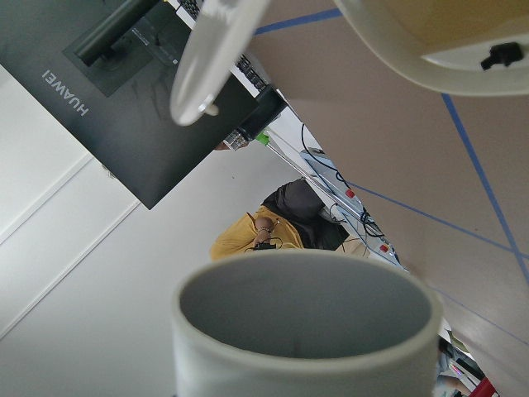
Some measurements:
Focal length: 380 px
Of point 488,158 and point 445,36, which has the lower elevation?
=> Point 488,158.
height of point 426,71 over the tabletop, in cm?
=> 13.6 centimeters.
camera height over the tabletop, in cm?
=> 25.4 centimeters.
